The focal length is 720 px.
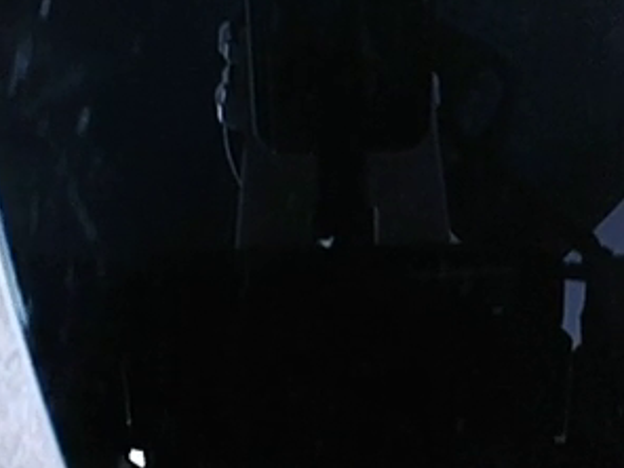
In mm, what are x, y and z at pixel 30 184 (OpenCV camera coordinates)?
(-29, -5, 70)

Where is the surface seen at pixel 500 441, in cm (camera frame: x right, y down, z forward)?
(2.2, 2.4, 7.9)

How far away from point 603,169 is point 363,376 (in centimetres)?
3.4

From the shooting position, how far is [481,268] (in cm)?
7.2

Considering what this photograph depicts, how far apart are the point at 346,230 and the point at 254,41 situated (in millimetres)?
21

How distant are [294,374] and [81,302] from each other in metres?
0.024

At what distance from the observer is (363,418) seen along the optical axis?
0.258 ft

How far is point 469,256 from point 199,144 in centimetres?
2.9

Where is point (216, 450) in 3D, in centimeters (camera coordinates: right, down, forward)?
(-1.1, 2.5, 8.1)

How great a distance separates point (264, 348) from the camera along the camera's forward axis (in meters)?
0.077

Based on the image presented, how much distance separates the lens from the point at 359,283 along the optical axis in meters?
0.074

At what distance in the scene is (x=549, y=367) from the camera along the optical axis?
7.5 centimetres

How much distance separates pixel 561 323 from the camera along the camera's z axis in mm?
73

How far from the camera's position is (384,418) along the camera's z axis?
0.079 meters

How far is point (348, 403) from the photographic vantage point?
7.8cm

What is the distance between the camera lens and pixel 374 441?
3.14 inches

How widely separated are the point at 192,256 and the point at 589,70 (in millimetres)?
44

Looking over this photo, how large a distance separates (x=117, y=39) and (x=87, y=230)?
2.0 cm
